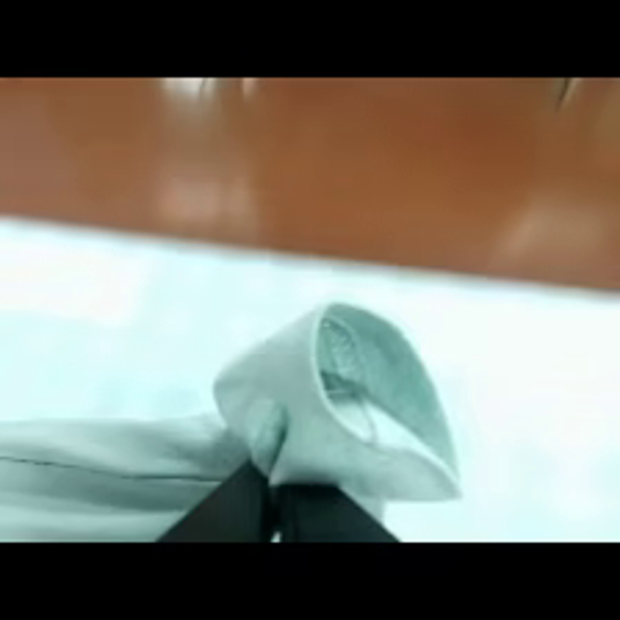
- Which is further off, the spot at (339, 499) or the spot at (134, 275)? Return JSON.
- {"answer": "spot at (134, 275)"}
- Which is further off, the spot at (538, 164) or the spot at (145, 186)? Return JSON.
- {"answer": "spot at (145, 186)"}
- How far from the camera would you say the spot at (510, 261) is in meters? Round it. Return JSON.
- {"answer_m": 0.78}
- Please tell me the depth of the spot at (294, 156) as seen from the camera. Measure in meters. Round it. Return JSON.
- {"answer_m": 0.76}
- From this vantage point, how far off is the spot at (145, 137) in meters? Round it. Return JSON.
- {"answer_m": 0.78}
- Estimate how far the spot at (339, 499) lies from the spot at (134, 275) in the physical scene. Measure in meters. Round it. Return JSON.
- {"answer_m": 0.71}
